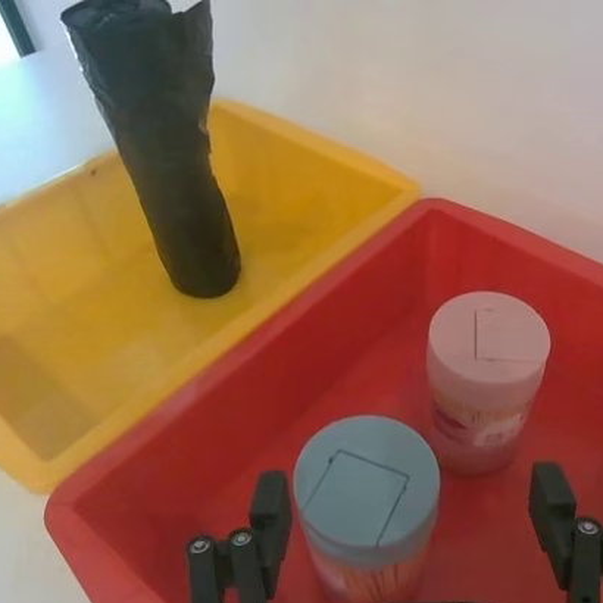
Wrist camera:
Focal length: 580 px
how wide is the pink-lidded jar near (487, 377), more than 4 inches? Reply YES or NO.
NO

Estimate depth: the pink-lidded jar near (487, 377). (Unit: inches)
Roughly 8.9 inches

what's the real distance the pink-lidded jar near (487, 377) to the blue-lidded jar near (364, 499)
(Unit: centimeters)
Roughly 7.0 centimeters

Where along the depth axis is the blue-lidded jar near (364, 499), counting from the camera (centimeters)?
Roughly 19.1 centimeters

